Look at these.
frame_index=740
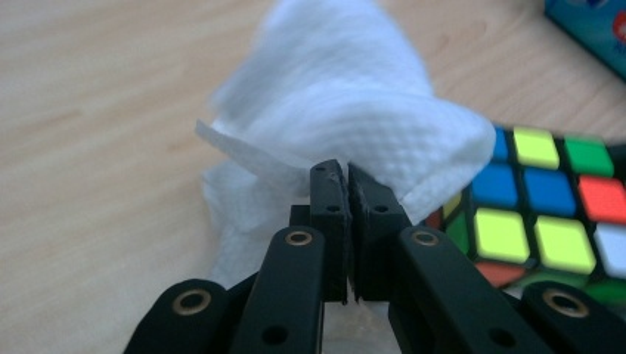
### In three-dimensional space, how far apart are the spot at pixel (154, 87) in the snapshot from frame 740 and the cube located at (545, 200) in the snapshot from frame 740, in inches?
About 8.3 inches

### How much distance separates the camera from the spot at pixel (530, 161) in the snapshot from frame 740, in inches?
About 4.4 inches

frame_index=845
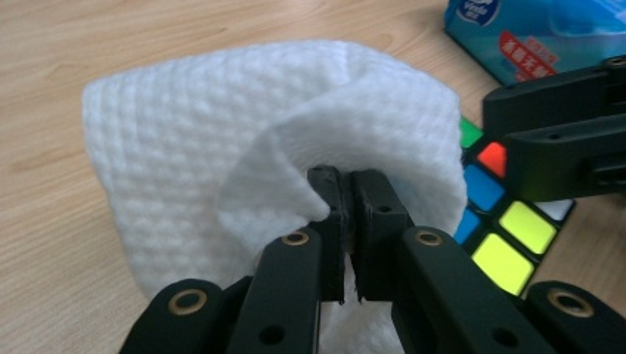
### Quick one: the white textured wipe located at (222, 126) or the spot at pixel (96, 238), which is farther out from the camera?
The spot at pixel (96, 238)

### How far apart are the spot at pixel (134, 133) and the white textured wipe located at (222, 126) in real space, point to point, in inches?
About 1.0 inches

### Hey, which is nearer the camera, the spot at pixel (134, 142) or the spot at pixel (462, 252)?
The spot at pixel (462, 252)

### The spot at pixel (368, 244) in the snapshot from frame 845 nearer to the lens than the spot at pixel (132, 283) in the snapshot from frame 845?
Yes

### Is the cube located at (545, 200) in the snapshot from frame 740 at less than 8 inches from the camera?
Yes

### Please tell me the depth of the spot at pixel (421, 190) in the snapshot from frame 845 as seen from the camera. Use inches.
About 3.5 inches

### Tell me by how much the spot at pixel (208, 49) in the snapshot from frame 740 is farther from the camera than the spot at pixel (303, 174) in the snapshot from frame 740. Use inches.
About 4.7 inches

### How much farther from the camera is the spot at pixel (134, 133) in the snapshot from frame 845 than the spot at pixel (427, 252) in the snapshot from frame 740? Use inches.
0.8 inches

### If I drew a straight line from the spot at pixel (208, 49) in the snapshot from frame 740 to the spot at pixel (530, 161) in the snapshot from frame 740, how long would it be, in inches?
About 8.1 inches

